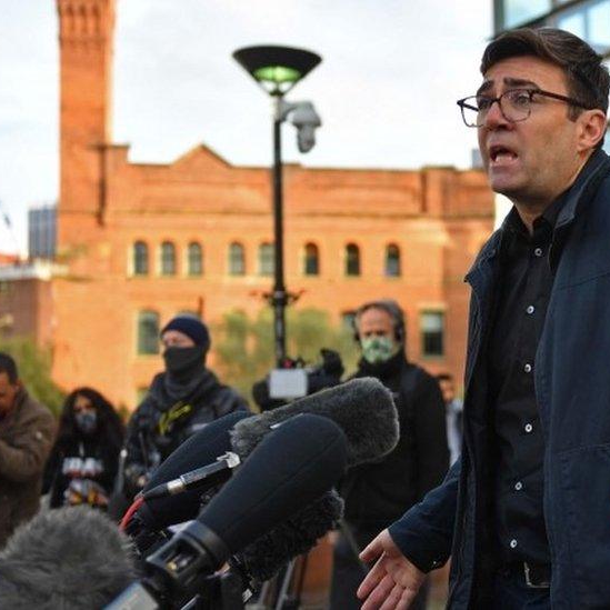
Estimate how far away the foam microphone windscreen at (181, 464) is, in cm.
298.8
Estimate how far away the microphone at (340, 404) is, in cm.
287.7
